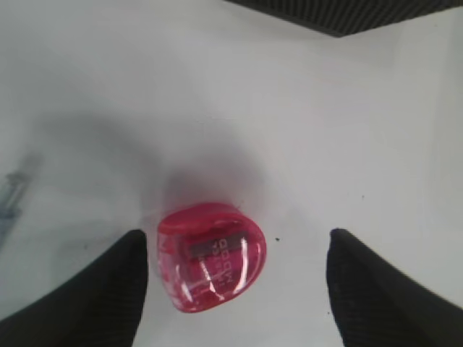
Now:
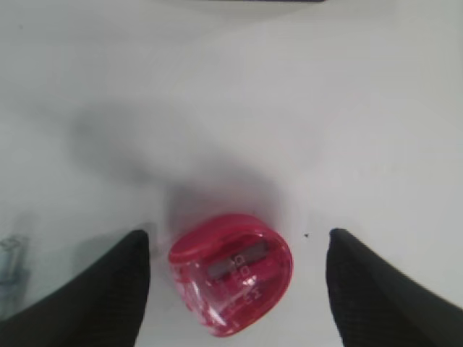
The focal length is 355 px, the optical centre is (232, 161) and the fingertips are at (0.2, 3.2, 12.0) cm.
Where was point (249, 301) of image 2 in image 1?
[221, 284]
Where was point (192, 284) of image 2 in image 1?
[173, 257]
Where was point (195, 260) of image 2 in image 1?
[181, 235]
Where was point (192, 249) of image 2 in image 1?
[179, 224]
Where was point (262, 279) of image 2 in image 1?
[237, 266]
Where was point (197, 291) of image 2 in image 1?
[175, 265]
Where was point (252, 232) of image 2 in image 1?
[237, 221]
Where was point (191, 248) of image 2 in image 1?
[178, 224]
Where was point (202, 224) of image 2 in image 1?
[191, 207]
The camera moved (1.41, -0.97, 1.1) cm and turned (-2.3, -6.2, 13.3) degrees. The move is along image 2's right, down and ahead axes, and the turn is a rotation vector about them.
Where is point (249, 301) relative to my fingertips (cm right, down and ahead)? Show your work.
Match in image 1: (221, 284)
Lens distortion: small
Without the rotation = (221, 284) rotated by (2.3, 6.2, -13.3) degrees = (286, 264)
Parallax in x = 286 - 249 = 37 px
Pixels from centre = 286 - 232 = 54 px
Depth = (focal length * move right - pixels from centre * move ahead) / parallax = (355 * 1.41 - 54 * 1.1) / 37 = (500.55 - 59.4) / 37 = 441.15 / 37 = 11.9 cm
Right of the camera = (x - centre x) * depth / focal length = (249 - 232) * 11.9 / 355 = 0.6 cm
Down from the camera = (y - centre y) * depth / focal length = (301 - 161) * 11.9 / 355 = 4.7 cm
Offset = (right, down, depth) - fingertips = (0.6, 4.7, 11.9) - (0.2, 3.2, 12.0) = (0.4, 1.5, -0.1) cm
Would the fingertips close on that exact spot? maybe
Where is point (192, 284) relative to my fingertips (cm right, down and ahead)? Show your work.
Match in image 1: (173, 257)
Lens distortion: small
Without the rotation = (173, 257) rotated by (2.3, 6.2, -13.3) degrees = (233, 248)
Parallax in x = 233 - 192 = 41 px
Pixels from centre = 233 - 232 = 1 px
Depth = (focal length * move right - pixels from centre * move ahead) / parallax = (355 * 1.41 - 1 * 1.1) / 41 = (500.55 - 1.1) / 41 = 499.45 / 41 = 12.2 cm
Right of the camera = (x - centre x) * depth / focal length = (192 - 232) * 12.2 / 355 = -1.4 cm
Down from the camera = (y - centre y) * depth / focal length = (284 - 161) * 12.2 / 355 = 4.2 cm
Offset = (right, down, depth) - fingertips = (-1.4, 4.2, 12.2) - (0.2, 3.2, 12.0) = (-1.6, 1.0, 0.2) cm
Would the fingertips close on that exact spot? maybe
